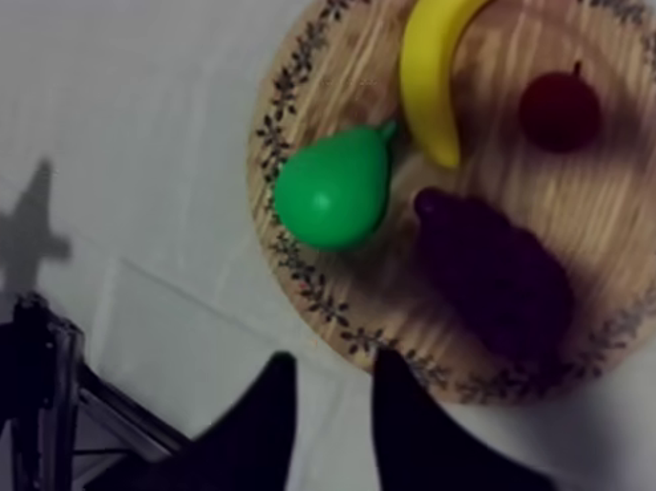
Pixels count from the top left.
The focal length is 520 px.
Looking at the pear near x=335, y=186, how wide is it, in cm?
6.7 centimeters

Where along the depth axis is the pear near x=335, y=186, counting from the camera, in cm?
29.1 centimeters

